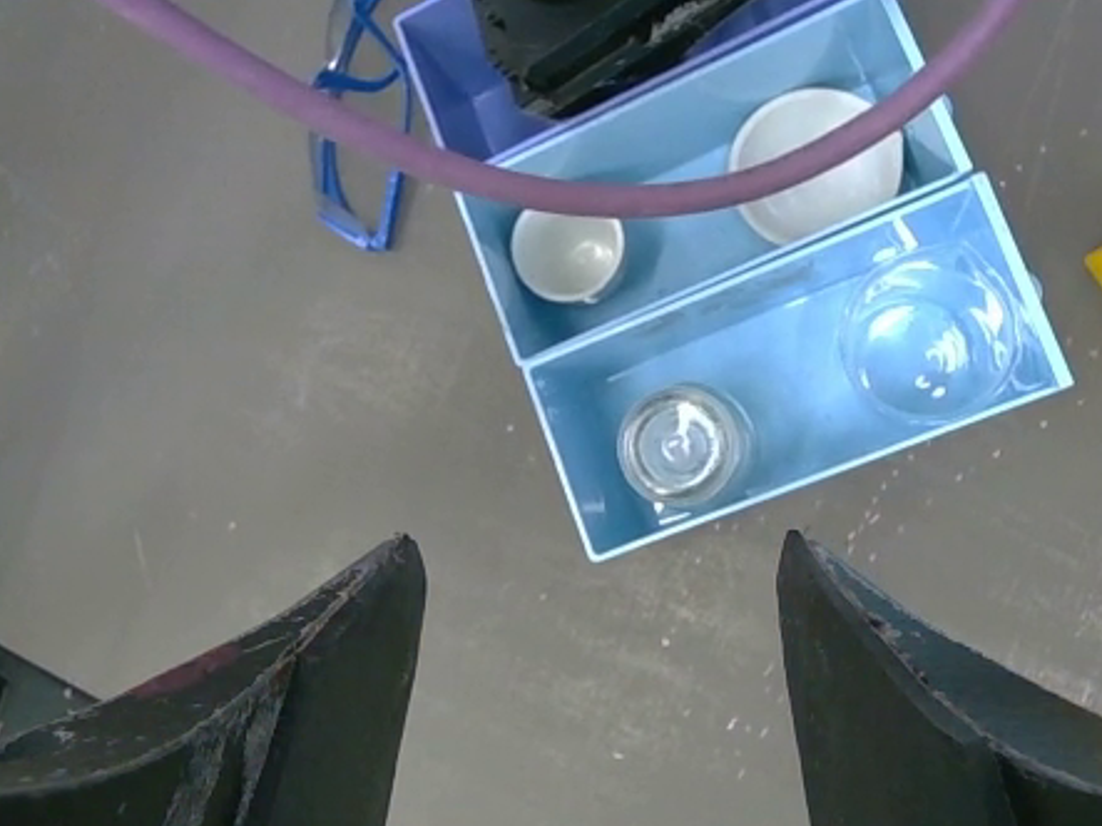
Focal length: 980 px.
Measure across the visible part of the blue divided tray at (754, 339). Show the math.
Real size ~ 16.7 cm
Edge pixels: (555, 464), (1028, 278)
Apparent size = sqrt((1028 - 555)**2 + (464 - 278)**2) = 508 px
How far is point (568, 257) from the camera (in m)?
0.385
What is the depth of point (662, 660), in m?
0.400
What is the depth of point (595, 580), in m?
0.409
